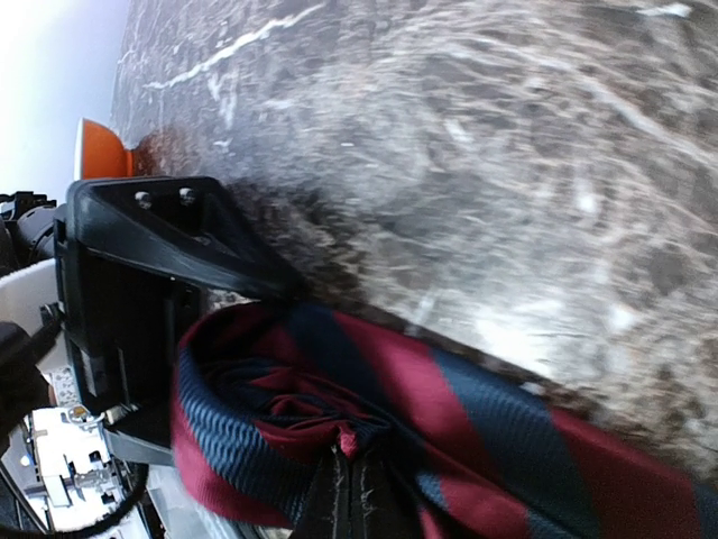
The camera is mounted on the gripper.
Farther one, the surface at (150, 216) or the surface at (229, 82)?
The surface at (229, 82).
